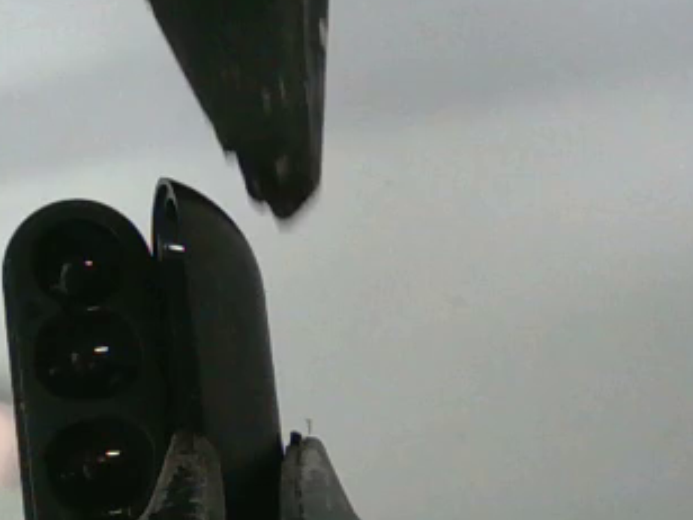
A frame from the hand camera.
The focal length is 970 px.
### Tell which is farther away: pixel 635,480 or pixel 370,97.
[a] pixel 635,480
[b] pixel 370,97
b

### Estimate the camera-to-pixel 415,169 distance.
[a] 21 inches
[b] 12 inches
a

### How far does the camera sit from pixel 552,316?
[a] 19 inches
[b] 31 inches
a

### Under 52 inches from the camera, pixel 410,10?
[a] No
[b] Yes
b

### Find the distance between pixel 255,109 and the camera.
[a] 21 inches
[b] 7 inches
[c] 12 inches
b

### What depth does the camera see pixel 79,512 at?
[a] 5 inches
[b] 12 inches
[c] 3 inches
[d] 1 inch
a

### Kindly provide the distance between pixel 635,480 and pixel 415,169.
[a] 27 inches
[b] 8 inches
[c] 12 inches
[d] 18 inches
b

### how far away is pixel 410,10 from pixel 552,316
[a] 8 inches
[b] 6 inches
a

